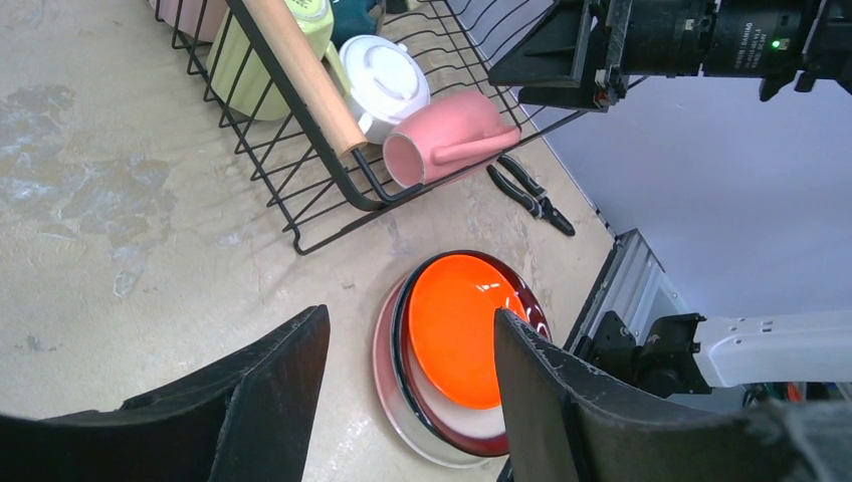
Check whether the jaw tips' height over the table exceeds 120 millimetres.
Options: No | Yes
Yes
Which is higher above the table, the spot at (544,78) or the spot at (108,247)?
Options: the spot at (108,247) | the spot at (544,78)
the spot at (544,78)
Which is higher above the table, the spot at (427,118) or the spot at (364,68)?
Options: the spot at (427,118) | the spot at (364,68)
the spot at (427,118)
